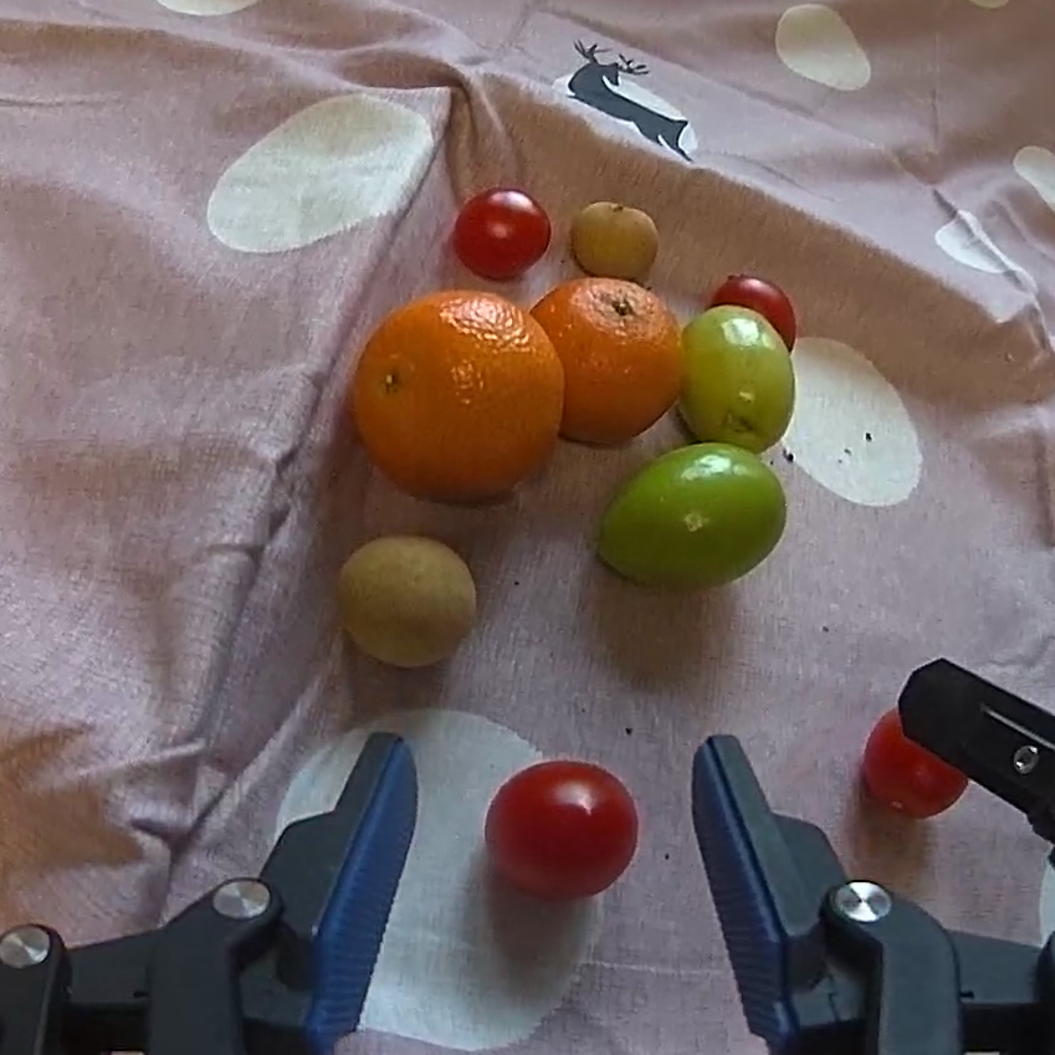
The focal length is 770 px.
Operator: Picture-wise, is the pink polka-dot cloth @ (6, 349) up or down from the red cherry tomato @ (562, 828)? Format: JSON
Robot: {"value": "up"}
Operator: To reach the red cherry tomato @ (562, 828), does the pink polka-dot cloth @ (6, 349) need to go left or right, judging by the image? Format: JSON
Robot: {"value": "right"}
Operator: Quick one: the red cherry tomato @ (562, 828) narrower than 70 mm? Format: JSON
Robot: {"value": true}
